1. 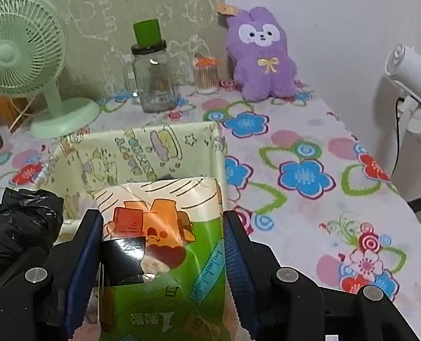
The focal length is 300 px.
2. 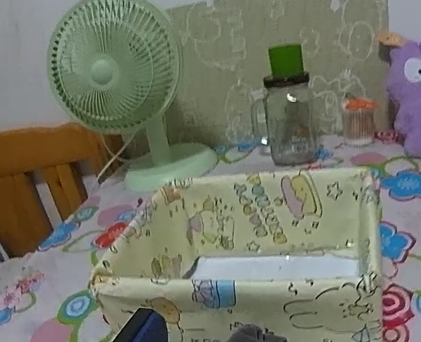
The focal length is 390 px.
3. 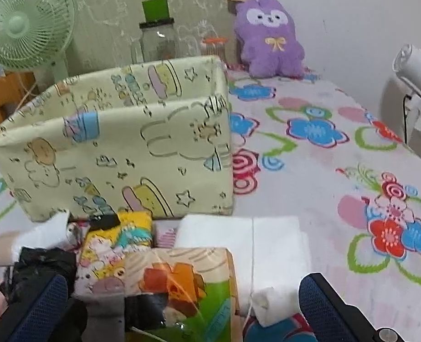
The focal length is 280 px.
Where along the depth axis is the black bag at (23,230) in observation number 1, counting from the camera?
The camera is separated from the black bag at (23,230) in observation number 1 by 12.2cm.
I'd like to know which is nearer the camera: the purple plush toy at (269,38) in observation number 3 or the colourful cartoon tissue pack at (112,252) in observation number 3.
Of the purple plush toy at (269,38) in observation number 3 and the colourful cartoon tissue pack at (112,252) in observation number 3, the shallower in depth is the colourful cartoon tissue pack.
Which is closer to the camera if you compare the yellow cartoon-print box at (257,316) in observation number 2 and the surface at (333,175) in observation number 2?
Of the yellow cartoon-print box at (257,316) in observation number 2 and the surface at (333,175) in observation number 2, the shallower in depth is the yellow cartoon-print box at (257,316) in observation number 2.
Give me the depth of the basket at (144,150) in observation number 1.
Looking through the camera, the basket at (144,150) in observation number 1 is about 35.3cm away.
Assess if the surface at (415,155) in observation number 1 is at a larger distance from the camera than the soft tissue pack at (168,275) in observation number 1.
Yes
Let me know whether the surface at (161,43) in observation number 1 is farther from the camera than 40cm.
Yes
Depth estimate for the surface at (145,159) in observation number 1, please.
Looking through the camera, the surface at (145,159) in observation number 1 is about 35.9cm away.
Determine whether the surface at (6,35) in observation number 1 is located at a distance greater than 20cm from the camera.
Yes
